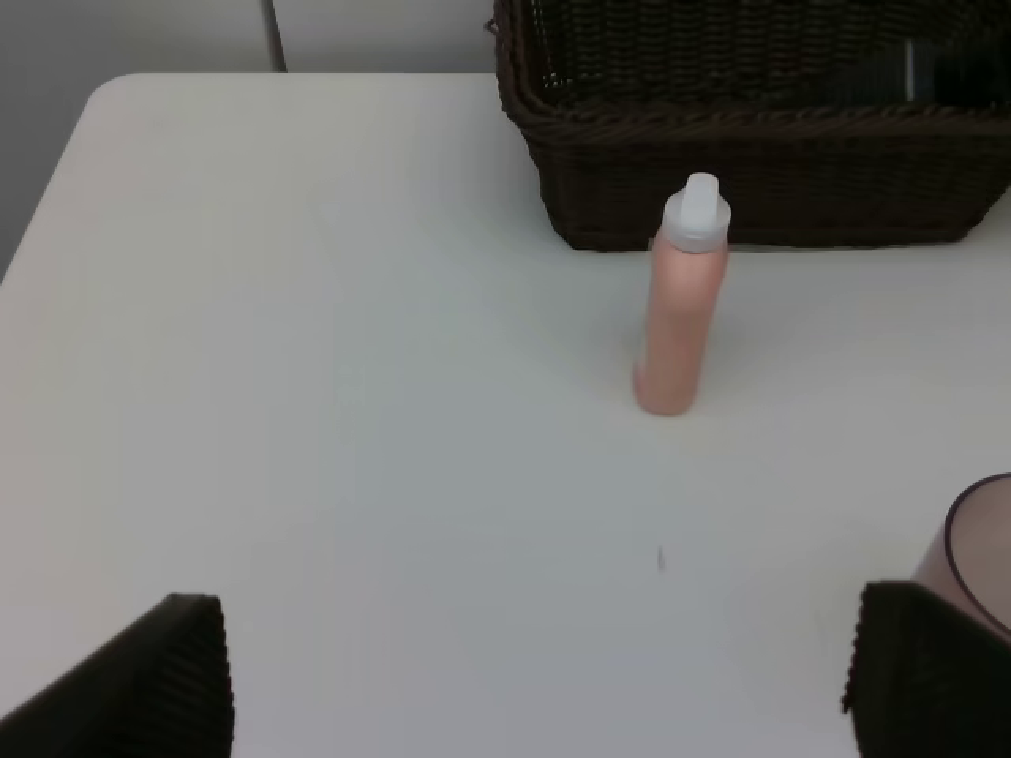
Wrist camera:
### Suppose a straight sweep across the picture passes the mauve cup and then the bottle at x=689, y=243. Does it end on the right or left side?
(A) left
(B) right
(A)

### For a viewer looking at a mirror reflection of this photo, which item sits on the right-hand side, the bottle at x=689, y=243 or the mauve cup?
(A) the bottle
(B) the mauve cup
(A)

